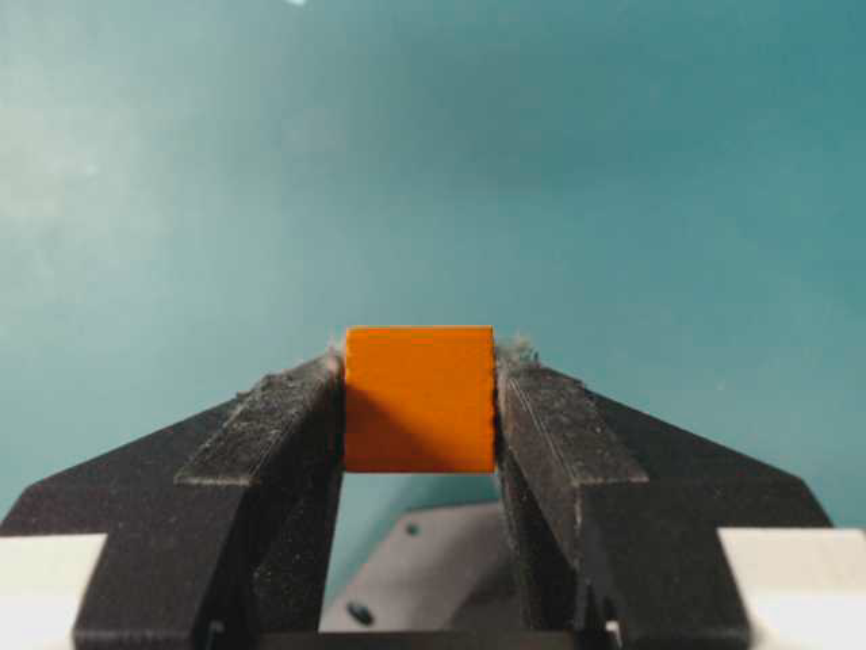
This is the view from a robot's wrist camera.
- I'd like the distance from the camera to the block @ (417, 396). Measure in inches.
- 5.5 in
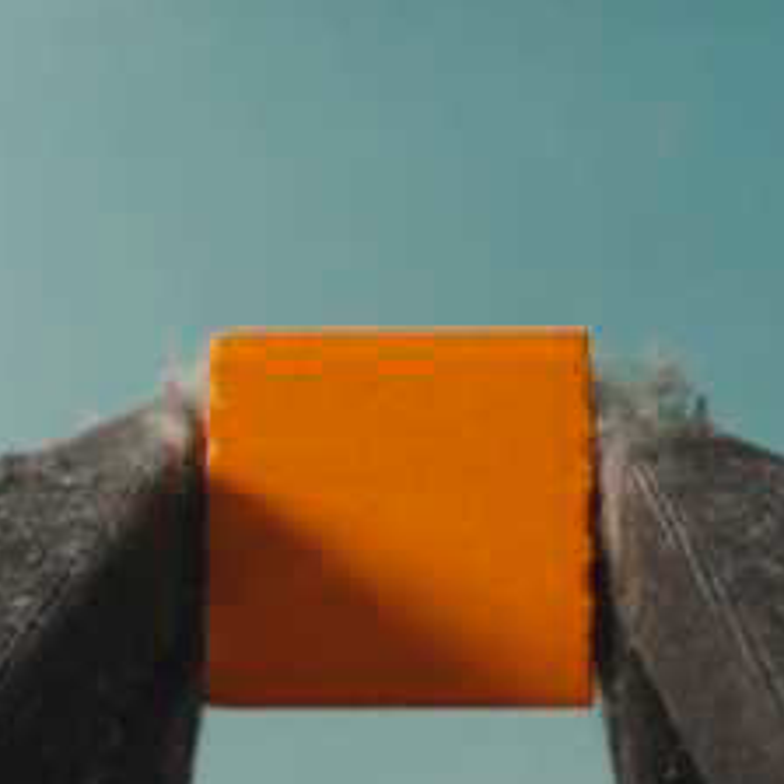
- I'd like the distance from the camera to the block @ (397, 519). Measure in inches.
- 5.4 in
